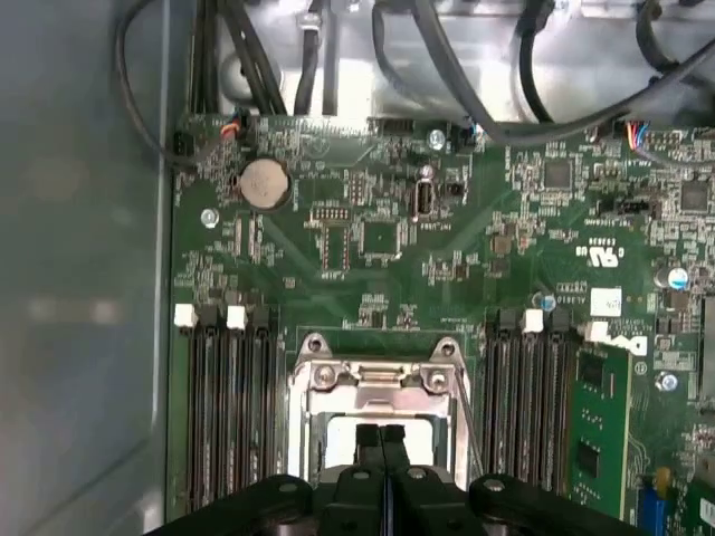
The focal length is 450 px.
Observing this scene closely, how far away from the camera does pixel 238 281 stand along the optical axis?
0.19 metres

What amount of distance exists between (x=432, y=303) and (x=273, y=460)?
95 millimetres

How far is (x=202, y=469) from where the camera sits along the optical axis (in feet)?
0.61

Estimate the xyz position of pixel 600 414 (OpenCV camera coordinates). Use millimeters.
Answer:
(91, 53, 163)

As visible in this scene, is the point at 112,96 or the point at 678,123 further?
the point at 678,123

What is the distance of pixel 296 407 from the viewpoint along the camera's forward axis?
18.5cm

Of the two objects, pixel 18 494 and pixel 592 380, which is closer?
pixel 18 494

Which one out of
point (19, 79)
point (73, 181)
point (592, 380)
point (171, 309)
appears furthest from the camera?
point (171, 309)

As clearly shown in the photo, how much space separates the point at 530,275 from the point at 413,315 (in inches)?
2.03

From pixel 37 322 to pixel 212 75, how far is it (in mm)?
137

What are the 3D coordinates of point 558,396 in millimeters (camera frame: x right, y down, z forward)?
(84, 51, 181)

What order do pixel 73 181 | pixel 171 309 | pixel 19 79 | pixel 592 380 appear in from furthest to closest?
pixel 171 309 > pixel 592 380 > pixel 73 181 > pixel 19 79

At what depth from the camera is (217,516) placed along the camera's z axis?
0.09 meters

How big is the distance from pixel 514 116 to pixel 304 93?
95mm

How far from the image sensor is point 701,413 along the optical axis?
0.18 metres

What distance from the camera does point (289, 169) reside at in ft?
0.61

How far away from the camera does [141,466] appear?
17.2cm

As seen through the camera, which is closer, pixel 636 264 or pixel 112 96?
pixel 112 96

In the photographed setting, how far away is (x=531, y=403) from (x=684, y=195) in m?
0.11

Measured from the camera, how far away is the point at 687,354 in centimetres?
18.5

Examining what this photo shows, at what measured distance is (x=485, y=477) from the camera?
0.365 feet

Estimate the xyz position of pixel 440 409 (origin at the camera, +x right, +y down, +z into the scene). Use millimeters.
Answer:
(35, 55, 180)

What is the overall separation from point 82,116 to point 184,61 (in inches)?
3.26
